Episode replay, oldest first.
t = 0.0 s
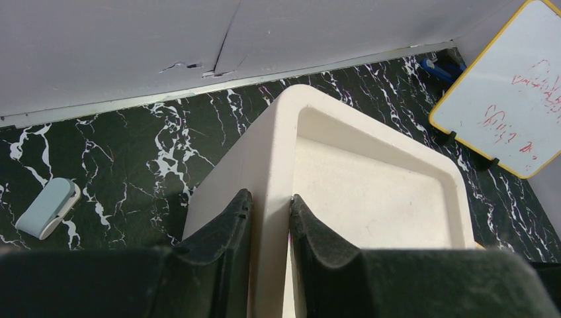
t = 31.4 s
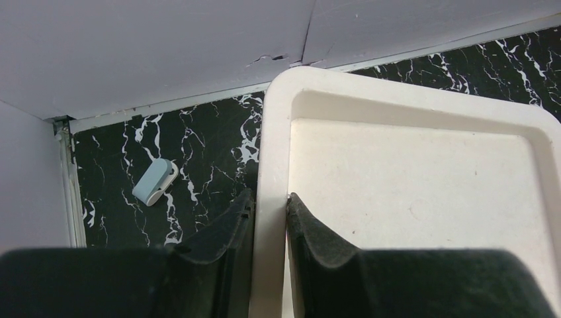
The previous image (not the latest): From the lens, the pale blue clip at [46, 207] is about 292 mm away.
